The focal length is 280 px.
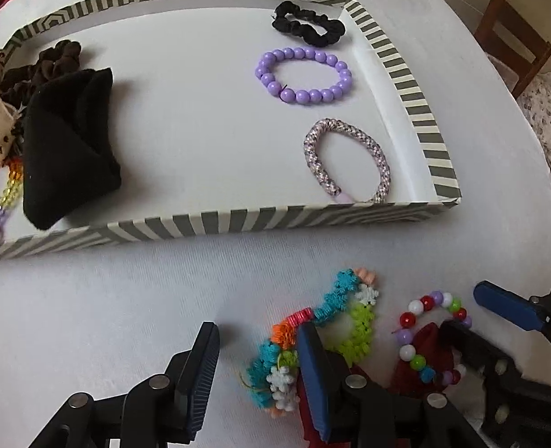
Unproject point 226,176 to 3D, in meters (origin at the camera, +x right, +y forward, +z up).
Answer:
(-0.026, 0.145, 0.026)

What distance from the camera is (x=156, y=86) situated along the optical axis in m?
0.155

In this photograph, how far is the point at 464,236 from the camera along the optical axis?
17.0 cm

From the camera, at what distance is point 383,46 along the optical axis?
0.575 ft

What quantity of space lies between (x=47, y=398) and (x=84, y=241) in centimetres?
9.6

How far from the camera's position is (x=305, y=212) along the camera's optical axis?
0.378 feet

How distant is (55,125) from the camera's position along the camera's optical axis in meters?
0.103

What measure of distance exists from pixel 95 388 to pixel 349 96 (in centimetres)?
24.4

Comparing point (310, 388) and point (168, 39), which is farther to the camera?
point (168, 39)

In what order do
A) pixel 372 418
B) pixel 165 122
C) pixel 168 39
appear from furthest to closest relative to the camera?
pixel 168 39, pixel 165 122, pixel 372 418

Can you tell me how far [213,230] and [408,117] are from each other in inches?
5.85

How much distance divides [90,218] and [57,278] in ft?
0.125

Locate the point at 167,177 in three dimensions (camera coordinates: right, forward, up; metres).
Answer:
(-0.057, 0.139, 0.026)

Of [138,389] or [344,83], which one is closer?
[138,389]

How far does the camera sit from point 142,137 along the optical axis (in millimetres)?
143

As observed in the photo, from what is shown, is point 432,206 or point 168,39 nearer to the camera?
point 432,206

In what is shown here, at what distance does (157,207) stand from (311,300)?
0.092 meters

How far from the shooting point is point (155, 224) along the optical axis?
0.342 ft

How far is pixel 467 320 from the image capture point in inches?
5.65

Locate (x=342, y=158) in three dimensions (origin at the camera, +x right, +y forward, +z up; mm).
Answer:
(41, 162, 41)

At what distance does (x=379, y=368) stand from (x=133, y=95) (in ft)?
0.741

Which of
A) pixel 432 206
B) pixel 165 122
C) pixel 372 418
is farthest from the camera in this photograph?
pixel 165 122

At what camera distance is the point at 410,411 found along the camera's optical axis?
2.44 inches
